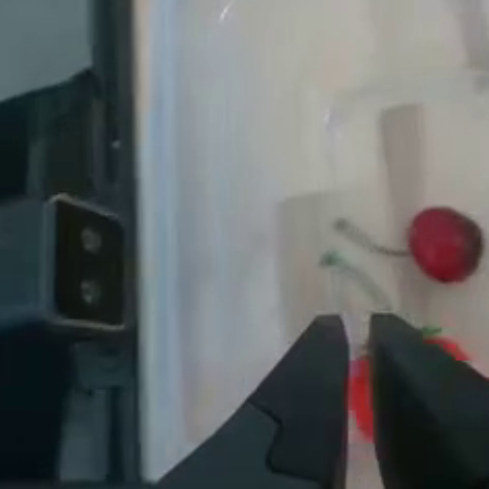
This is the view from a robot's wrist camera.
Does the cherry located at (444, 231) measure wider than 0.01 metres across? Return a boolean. true
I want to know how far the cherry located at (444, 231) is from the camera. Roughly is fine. 0.21 metres
